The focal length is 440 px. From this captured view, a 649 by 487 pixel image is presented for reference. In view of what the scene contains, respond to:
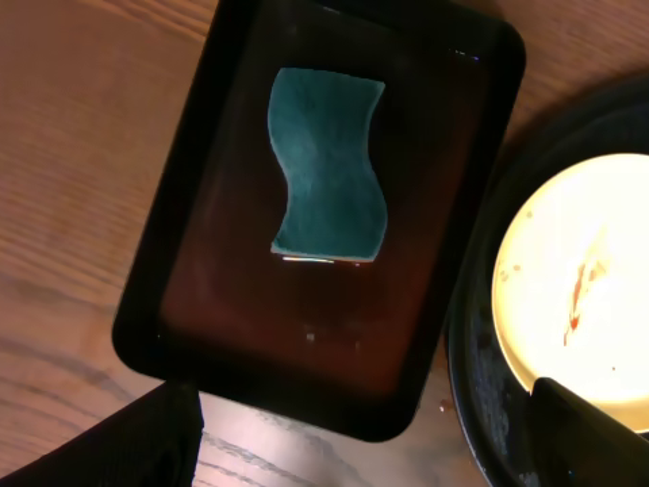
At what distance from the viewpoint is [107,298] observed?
1.004 feet

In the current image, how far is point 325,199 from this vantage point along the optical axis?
275 millimetres

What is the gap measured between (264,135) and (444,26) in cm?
14.0

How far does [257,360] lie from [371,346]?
77mm

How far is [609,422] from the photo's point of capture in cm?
6.8

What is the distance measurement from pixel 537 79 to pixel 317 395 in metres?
0.27

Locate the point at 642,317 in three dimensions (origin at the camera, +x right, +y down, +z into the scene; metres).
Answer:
(0.227, 0.053, 0.291)

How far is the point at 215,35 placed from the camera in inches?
10.78

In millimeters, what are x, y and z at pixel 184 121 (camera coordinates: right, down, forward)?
(-83, -74, 272)

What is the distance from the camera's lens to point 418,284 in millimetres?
298

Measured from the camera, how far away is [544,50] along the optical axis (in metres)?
0.30

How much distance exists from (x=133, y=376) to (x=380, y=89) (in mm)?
249

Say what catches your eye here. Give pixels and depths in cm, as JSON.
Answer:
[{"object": "dark reddish rectangular tray", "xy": [199, 217], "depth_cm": 30.3}, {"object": "black tray", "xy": [483, 364], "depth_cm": 29.4}, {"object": "green sponge", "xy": [323, 163], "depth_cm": 27.4}, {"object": "yellow plate", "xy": [625, 284], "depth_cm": 29.1}]

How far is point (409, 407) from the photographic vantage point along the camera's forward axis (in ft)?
0.93

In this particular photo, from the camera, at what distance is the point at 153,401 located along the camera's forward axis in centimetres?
8.1
